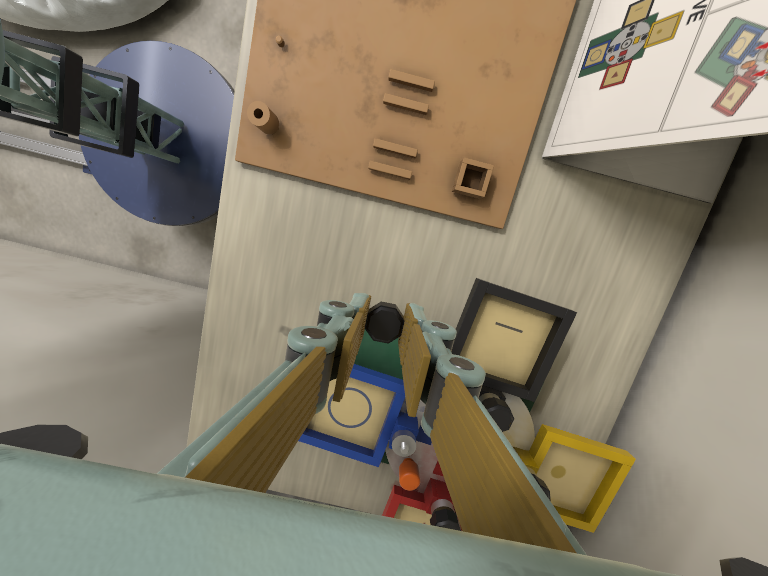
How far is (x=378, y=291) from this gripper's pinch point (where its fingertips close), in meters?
0.143

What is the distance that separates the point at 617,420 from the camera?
37.2cm

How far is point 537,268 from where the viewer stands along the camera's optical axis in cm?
32.9

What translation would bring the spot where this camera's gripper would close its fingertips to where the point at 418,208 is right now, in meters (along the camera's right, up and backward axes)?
(0.038, 0.117, -0.122)

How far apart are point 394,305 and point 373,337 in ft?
0.092

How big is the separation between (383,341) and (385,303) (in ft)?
0.092

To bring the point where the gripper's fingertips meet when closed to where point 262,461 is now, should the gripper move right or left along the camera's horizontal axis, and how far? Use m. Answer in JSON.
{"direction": "left", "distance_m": 0.033}

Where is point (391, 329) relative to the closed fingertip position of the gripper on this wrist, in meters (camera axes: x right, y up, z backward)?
(0.005, -0.002, -0.010)

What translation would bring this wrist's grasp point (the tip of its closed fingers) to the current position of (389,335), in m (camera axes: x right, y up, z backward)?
(0.004, -0.006, -0.011)

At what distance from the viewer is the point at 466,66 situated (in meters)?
0.286

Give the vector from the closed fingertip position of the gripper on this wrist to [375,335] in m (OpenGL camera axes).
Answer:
(-0.006, -0.006, -0.011)

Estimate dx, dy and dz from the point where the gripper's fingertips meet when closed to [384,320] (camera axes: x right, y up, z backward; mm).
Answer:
(0, 5, -9)

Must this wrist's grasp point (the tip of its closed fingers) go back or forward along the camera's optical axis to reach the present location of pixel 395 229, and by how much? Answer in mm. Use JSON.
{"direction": "forward", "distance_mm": 127}

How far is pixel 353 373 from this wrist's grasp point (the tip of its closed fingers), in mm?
116

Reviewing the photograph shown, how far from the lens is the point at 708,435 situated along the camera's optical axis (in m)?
0.276

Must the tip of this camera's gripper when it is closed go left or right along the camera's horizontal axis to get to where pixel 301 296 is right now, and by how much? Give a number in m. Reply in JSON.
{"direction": "left", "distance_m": 0.098}

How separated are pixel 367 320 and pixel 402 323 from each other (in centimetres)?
2.6

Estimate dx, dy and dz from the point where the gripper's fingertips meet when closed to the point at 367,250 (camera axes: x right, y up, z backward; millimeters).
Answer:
(-19, 72, -132)

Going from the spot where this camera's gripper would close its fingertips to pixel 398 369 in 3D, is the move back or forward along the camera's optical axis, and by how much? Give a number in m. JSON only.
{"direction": "forward", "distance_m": 0.143}

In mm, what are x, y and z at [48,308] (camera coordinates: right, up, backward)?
(-864, -53, -740)
